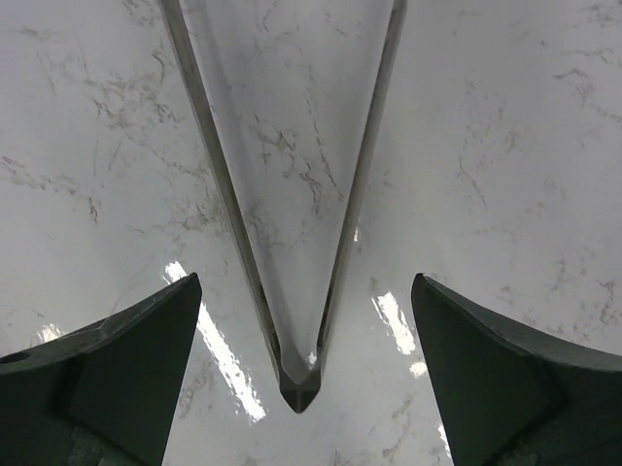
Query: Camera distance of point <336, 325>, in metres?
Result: Approx. 0.201 metres
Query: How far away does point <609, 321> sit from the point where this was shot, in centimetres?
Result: Approx. 20.3 centimetres
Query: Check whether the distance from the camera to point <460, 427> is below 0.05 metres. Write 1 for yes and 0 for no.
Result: 0
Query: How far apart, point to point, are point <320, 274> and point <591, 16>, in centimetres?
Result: Approx. 17.9 centimetres
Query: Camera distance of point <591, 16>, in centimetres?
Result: Approx. 17.8 centimetres
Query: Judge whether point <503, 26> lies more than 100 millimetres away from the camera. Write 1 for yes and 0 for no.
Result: 1
